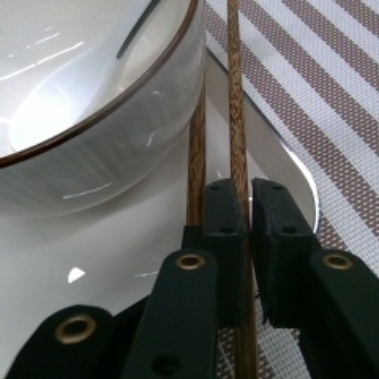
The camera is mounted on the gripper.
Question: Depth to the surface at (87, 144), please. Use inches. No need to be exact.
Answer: 3 in

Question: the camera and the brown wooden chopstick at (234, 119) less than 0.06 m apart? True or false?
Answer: false

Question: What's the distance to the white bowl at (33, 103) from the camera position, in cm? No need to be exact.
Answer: 15 cm

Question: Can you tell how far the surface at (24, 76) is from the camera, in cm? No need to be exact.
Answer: 15 cm

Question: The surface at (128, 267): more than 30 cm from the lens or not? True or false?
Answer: false

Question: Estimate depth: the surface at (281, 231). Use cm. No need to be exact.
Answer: 8 cm

